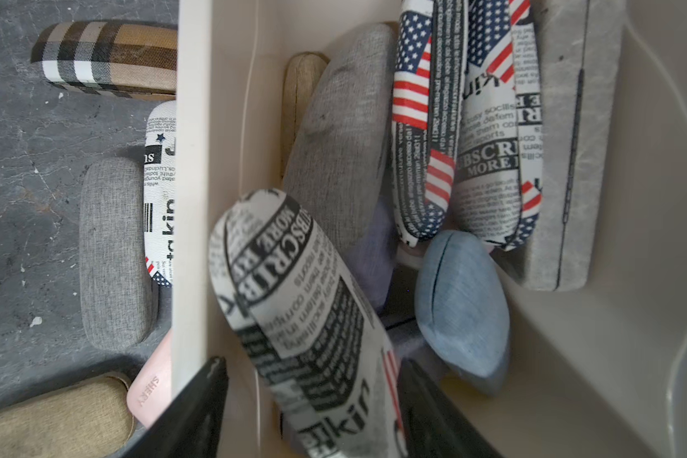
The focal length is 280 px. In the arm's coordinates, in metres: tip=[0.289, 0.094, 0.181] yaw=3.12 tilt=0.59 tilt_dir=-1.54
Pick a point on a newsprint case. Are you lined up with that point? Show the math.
Newsprint case: pixel (302, 308)
Spot straight below the gripper: (317, 371)
Offset right in the picture ≈ -0.002 m
Offset up in the picture ≈ 0.023 m
Picture right, in the arm's axes = (cos(yaw), sin(yaw)) = (cos(3.12), sin(3.12)) = (-1.000, 0.022)
Picture up, in the arm's axes = (-sin(yaw), cos(yaw)) = (-0.022, -1.000)
Move = offset right * picture right + offset up * picture up = -0.002 * (-1.000, 0.022) + 0.023 * (-0.022, -1.000) = (0.001, -0.023) m
New position = tip + move = (0.289, 0.094) + (0.001, -0.023) = (0.290, 0.071) m
Distance to move = sqrt(0.001^2 + (-0.023)^2) = 0.023 m
Lined up (within 0.02 m)? 0.023 >= 0.02, so no
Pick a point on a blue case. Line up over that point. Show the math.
Blue case: pixel (461, 308)
Spot straight below the gripper: (317, 371)
Offset right in the picture ≈ 0.074 m
Offset up in the picture ≈ 0.010 m
Picture right, in the arm's axes = (cos(yaw), sin(yaw)) = (cos(3.12), sin(3.12)) = (-1.000, 0.022)
Picture up, in the arm's axes = (-sin(yaw), cos(yaw)) = (-0.022, -1.000)
Move = offset right * picture right + offset up * picture up = 0.074 * (-1.000, 0.022) + 0.010 * (-0.022, -1.000) = (-0.074, -0.008) m
New position = tip + move = (0.289, 0.094) + (-0.074, -0.008) = (0.215, 0.086) m
Distance to move = sqrt((-0.074)^2 + (-0.008)^2) = 0.074 m
Already lined up (within 0.02 m)? 0.074 >= 0.02, so no
